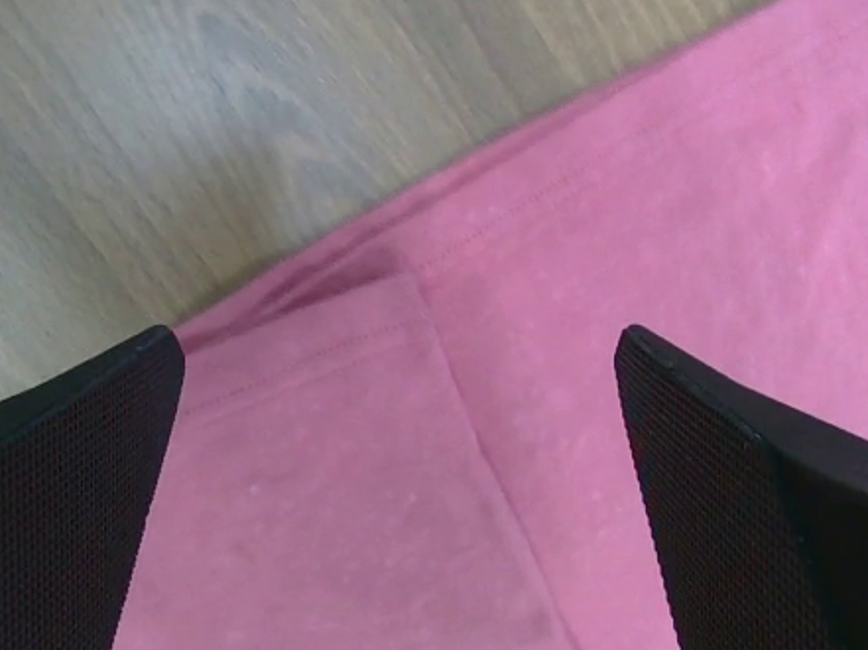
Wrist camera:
**Question:** What lateral correction lines the TCP up with the pink t-shirt at (382, 556)?
**Answer:** Approximately 6 mm to the left.

